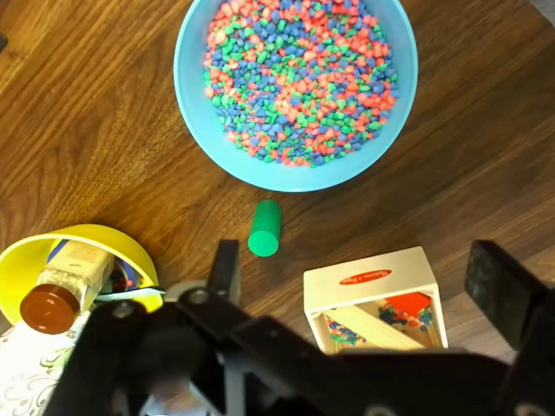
(1) farther from camera: the surface at (136, 295) or the surface at (267, 260)?
[A] the surface at (136, 295)
[B] the surface at (267, 260)
Solution: B
(2) For this image, determine the depth of the surface at (101, 383).
[A] 3 inches
[B] 2 inches
Solution: A
(3) How much distance separates the camera from the surface at (407, 273)?
[A] 12 inches
[B] 17 inches
Solution: B
(4) quick check: the surface at (451, 133) or the surface at (221, 60) closer to cam?
[A] the surface at (221, 60)
[B] the surface at (451, 133)
Solution: A
(5) Guess how far the surface at (84, 29) is from the lens.
[A] 14 inches
[B] 27 inches
[C] 51 inches
[D] 7 inches
Solution: A
(6) How far does the surface at (451, 133) sit from the surface at (101, 383)?
[A] 15 inches
[B] 2 inches
[C] 4 inches
[D] 7 inches
Solution: A
